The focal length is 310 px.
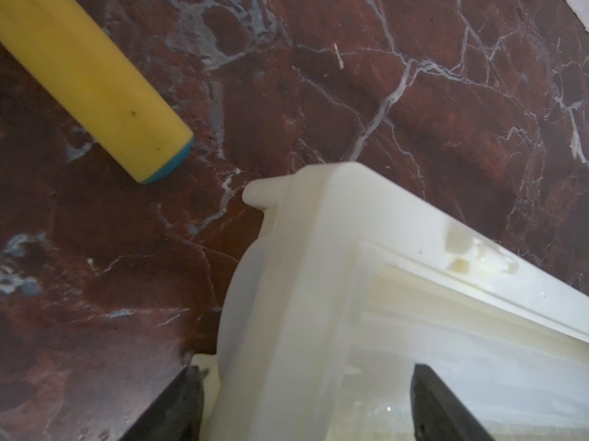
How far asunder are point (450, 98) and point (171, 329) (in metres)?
0.207

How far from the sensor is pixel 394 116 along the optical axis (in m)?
0.180

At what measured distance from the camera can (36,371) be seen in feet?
0.379

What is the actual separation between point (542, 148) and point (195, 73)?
289 millimetres

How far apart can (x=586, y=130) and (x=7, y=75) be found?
17.07 inches

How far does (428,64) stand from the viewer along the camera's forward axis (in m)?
0.189

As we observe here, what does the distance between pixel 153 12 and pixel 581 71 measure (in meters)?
0.373

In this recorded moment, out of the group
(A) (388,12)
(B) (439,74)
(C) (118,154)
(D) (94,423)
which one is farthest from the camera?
(B) (439,74)

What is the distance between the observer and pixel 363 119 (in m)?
0.170

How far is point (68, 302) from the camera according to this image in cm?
11.8

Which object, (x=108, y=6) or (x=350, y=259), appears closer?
(x=350, y=259)

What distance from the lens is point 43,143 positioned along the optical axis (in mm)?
110

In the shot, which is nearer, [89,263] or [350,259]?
[350,259]

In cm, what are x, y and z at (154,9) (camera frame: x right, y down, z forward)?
(-5.4, -7.7, 12.0)

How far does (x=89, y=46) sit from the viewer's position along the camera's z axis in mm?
91

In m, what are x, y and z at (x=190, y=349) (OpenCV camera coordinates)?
(-0.044, 0.052, 0.139)

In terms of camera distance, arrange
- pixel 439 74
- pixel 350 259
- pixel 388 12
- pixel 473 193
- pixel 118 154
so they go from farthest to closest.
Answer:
pixel 473 193 → pixel 439 74 → pixel 388 12 → pixel 118 154 → pixel 350 259

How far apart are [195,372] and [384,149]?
14.2 centimetres

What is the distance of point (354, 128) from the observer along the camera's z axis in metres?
0.168

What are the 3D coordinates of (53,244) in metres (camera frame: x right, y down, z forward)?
(-0.084, 0.008, 0.114)

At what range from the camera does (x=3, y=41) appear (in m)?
0.087

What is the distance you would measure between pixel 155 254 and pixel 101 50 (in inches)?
2.75

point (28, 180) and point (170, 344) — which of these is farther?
point (170, 344)
